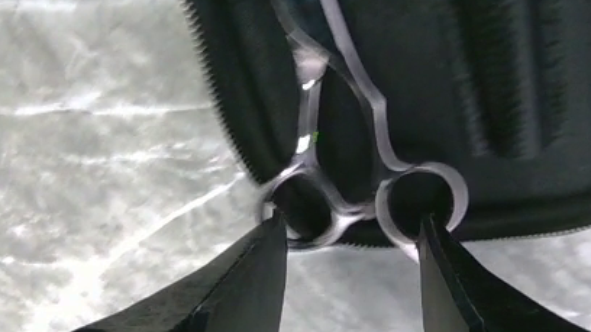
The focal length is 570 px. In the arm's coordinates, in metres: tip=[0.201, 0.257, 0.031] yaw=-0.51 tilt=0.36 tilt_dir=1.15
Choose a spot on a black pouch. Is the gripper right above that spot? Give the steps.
Black pouch: pixel (583, 0)
Where the gripper would land: (353, 209)
Gap right in the image: about 0.053 m
Gap up in the image: about 0.058 m
Image right, in the arm's axes = (cos(yaw), sin(yaw)) = (cos(-0.51), sin(-0.51)) = (0.873, -0.488)
Image up, in the arm's axes = (-sin(yaw), cos(yaw)) = (0.488, 0.873)
Move = gap right * image right + gap up * image up = 0.053 * (0.873, -0.488) + 0.058 * (0.488, 0.873) = (0.075, 0.025) m
Target = tip + move = (0.201, 0.257) + (0.075, 0.025) = (0.276, 0.282) m
Distance to move = sqrt(0.075^2 + 0.025^2) = 0.079 m
Lined up (within 0.02 m)? 0.079 >= 0.02, so no
